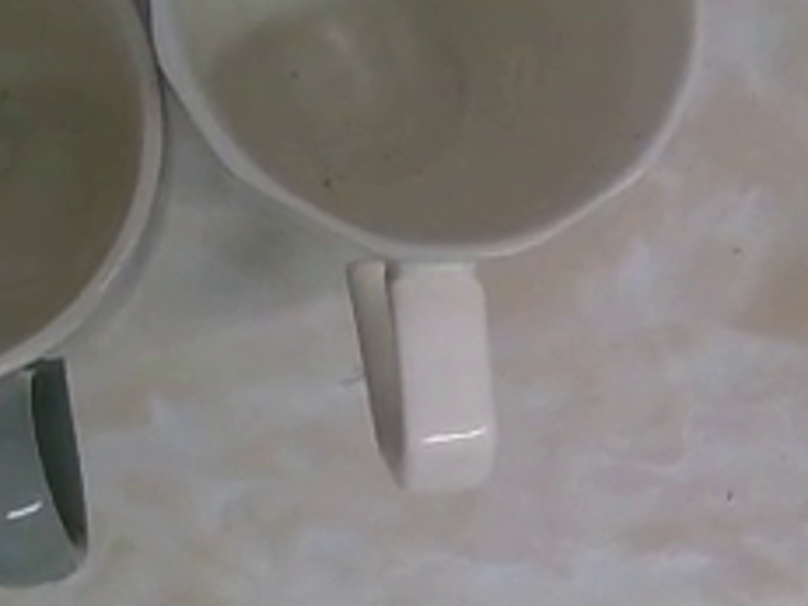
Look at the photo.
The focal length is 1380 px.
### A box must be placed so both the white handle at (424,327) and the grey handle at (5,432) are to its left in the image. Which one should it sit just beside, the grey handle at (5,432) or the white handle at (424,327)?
The white handle

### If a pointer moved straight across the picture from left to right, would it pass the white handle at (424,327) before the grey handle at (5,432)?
No

